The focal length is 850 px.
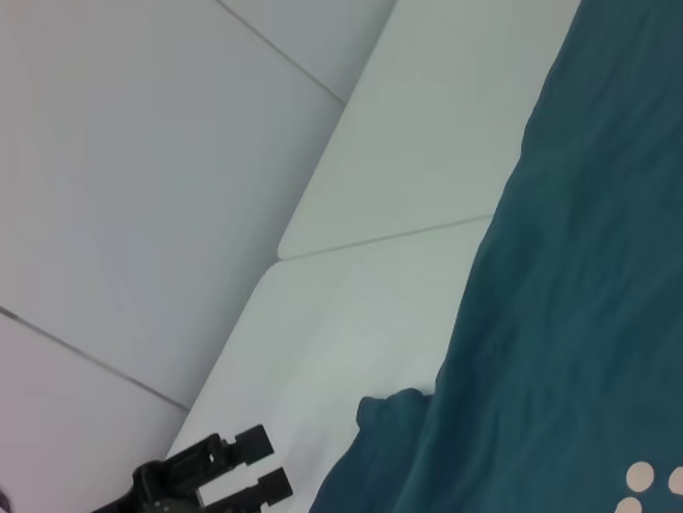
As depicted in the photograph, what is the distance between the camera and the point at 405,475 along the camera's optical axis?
1.664 feet

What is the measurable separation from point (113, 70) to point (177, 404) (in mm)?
358

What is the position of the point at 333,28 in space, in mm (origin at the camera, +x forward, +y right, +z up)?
(1014, -9, 272)

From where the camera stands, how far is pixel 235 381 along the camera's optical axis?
796 mm

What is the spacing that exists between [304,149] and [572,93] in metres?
0.464

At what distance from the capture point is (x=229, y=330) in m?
0.955

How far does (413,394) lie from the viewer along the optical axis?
1.782ft

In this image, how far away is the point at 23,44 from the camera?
0.841 meters

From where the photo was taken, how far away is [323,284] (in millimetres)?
756

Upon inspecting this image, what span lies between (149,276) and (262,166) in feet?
0.587

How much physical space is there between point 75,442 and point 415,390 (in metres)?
0.468

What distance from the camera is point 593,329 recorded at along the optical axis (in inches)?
17.44

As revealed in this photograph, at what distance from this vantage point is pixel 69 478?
0.873 metres

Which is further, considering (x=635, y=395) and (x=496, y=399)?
(x=496, y=399)

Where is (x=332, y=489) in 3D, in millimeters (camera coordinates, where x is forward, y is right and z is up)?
(561, -6, -153)

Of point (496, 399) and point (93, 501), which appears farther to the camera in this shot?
point (93, 501)

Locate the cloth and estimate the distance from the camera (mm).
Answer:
(637,326), 420 mm

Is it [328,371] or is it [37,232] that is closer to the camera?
[328,371]
